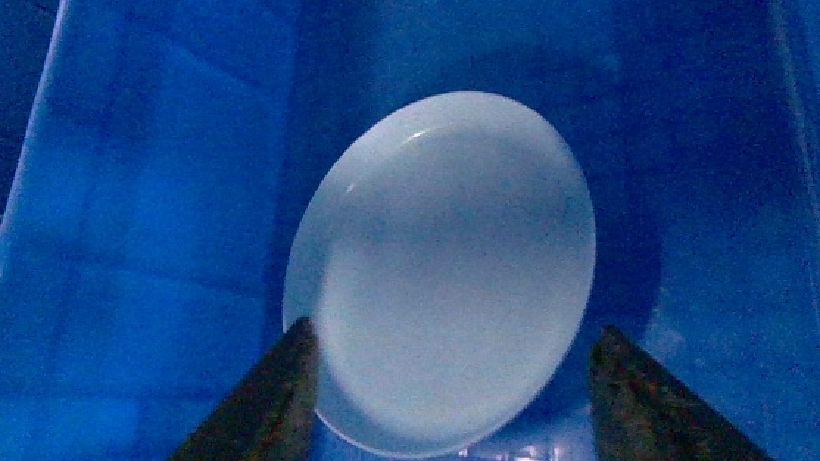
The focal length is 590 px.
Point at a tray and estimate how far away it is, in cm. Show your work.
Pixel: (439, 271)
Opposite edges: (355, 444), (525, 105)
Size in pixels = √((525 − 355)² + (444 − 105)²) = 379 px
Actual size ≈ 18.7 cm
Depth = focal length × actual size ÷ size in pixels = 590 × 18.7 ÷ 379 = 29.1 cm
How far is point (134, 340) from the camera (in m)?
0.298
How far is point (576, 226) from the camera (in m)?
0.270
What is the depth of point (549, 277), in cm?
27.8
